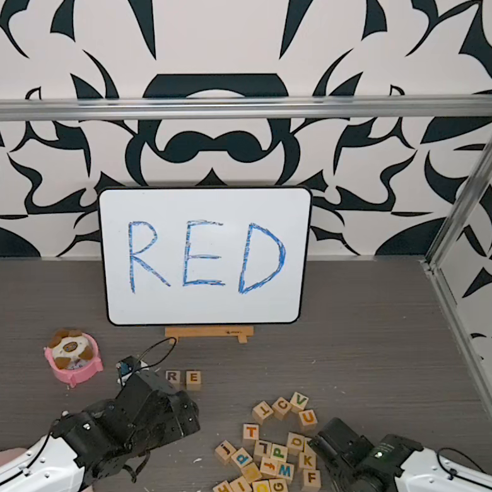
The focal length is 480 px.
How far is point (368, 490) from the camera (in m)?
0.63
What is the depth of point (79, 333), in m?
1.00
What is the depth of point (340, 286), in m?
1.25
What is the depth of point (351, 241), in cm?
125.1
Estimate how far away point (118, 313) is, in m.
1.02
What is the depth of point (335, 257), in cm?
126.6
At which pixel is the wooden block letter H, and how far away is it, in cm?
(223, 490), 84.0 cm
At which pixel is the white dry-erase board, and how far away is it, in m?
(170, 255), 0.971 m
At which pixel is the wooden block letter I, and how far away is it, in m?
(241, 487), 0.842 m
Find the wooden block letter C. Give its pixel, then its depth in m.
(282, 407), 0.938 m
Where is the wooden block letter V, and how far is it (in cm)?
(298, 402), 94.8 cm
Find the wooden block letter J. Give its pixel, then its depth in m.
(226, 450), 0.886 m
